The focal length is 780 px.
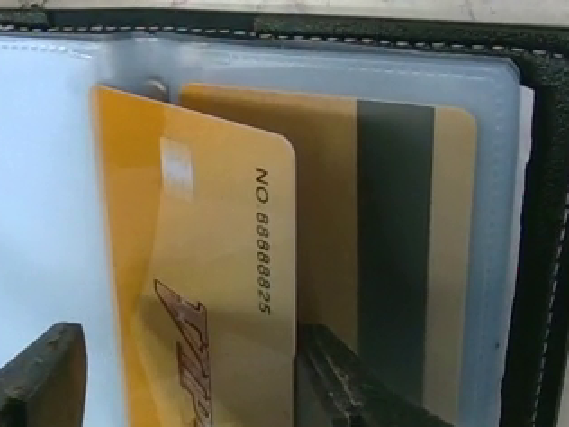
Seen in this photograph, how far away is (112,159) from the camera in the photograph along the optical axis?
14.4 cm

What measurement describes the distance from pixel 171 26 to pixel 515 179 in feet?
0.225

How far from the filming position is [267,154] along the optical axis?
0.121 m

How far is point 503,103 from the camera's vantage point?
0.394 feet

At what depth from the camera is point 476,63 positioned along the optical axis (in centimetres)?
12.1

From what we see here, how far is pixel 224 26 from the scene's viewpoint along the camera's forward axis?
0.143m

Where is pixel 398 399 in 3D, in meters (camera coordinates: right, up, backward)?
(0.015, -0.024, -0.103)

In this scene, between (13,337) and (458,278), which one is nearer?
(458,278)

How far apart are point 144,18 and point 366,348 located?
7.5cm

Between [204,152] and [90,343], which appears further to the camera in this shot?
[90,343]

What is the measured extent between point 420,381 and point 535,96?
5.3 centimetres

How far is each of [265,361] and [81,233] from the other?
0.050 m

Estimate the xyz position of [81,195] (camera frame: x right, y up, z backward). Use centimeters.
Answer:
(-4.1, 0.4, -15.4)

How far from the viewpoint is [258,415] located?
0.139m

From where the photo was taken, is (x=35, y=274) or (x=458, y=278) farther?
(x=35, y=274)

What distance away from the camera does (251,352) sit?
0.137 metres

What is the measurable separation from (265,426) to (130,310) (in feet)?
0.120

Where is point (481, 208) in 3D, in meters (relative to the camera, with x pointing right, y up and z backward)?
(0.031, 0.001, -0.125)

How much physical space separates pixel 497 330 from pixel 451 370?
11mm

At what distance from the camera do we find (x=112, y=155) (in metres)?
0.143

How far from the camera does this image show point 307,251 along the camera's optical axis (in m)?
0.136
